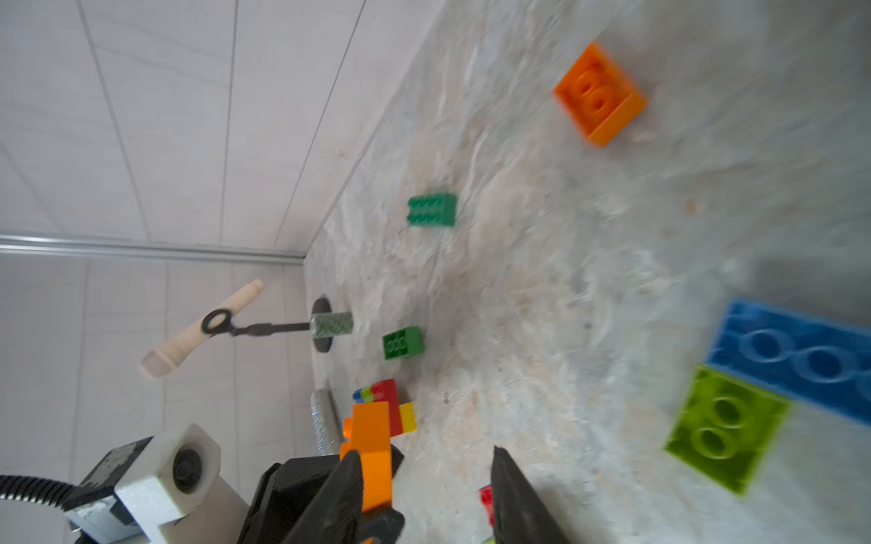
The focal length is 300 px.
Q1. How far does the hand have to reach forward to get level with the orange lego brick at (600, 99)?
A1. Around 6.4 inches.

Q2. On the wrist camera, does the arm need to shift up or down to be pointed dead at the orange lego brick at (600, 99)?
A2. Up.

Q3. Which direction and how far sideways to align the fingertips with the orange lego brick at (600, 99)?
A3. Right: 4.4 inches.

